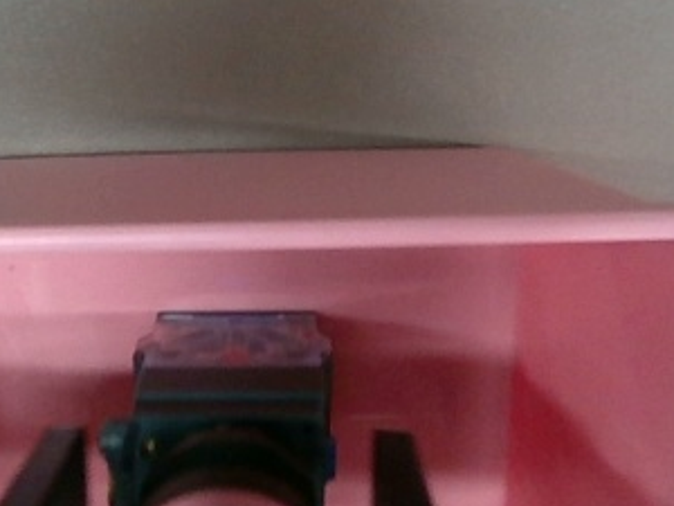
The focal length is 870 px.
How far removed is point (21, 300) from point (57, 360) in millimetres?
16

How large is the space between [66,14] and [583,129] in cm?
10.8

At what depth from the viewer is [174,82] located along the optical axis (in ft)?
0.56

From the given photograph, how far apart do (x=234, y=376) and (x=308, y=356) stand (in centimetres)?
1.5

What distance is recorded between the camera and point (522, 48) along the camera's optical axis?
0.17m

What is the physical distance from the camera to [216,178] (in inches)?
5.76

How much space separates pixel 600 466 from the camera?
16.0 cm

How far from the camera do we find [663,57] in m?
0.18

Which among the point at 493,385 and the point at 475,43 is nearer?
the point at 475,43

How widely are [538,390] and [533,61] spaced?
0.222 feet

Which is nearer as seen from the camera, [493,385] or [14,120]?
[14,120]

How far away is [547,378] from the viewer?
18.0 centimetres

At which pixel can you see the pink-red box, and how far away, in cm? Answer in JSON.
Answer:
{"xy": [176, 235], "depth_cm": 11.0}

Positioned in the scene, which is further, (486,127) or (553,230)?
(486,127)

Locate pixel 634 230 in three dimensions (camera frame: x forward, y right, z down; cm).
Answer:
(11.6, 3.9, -0.3)

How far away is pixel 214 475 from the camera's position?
133mm

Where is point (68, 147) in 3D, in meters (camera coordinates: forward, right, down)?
(0.173, -0.055, -0.022)

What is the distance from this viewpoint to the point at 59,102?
17.0cm
